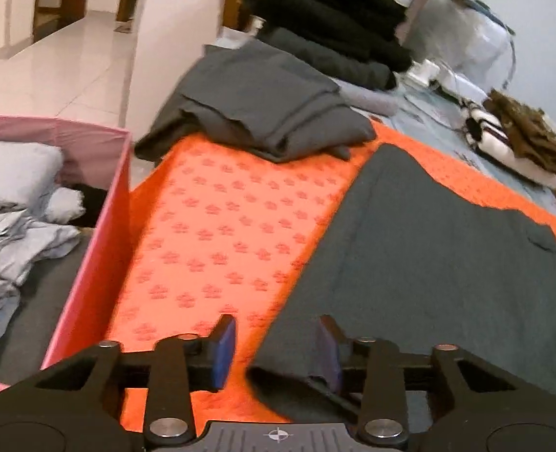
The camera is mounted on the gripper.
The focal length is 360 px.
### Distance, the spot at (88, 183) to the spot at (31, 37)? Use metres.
2.525 m.

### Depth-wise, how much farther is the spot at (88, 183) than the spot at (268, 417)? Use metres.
0.374 m.

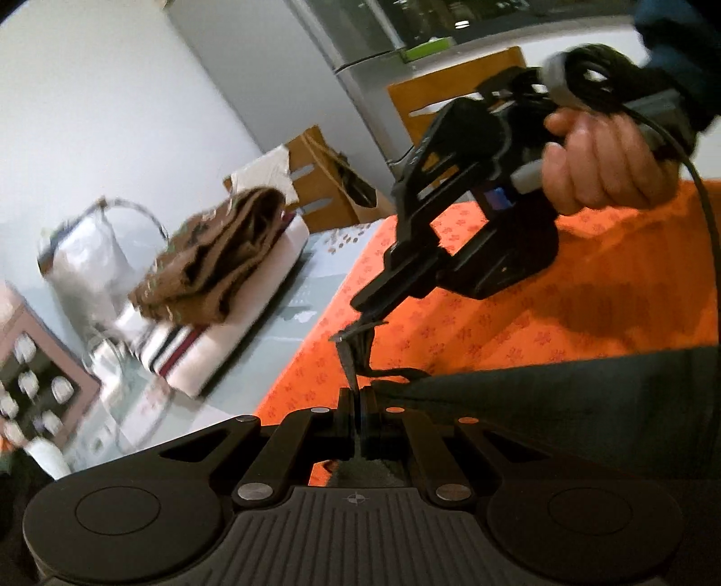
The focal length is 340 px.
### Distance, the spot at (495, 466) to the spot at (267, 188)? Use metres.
0.372 m.

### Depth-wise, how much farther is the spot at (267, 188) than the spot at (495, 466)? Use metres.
0.297 m.

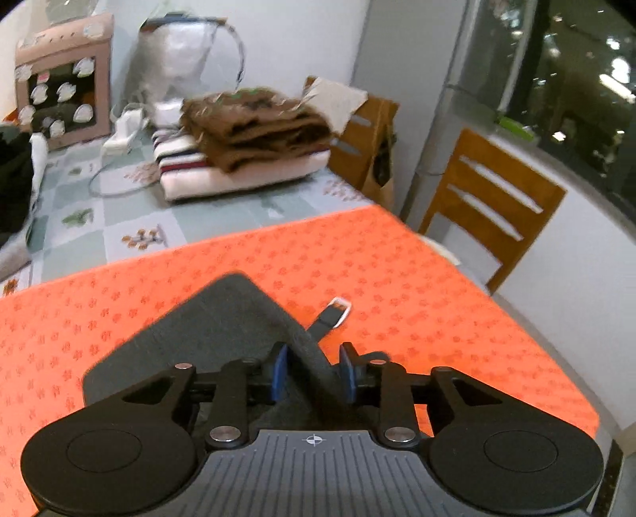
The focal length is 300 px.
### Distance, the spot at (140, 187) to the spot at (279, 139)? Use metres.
0.239 m.

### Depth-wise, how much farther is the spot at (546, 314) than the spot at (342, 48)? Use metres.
0.256 m.

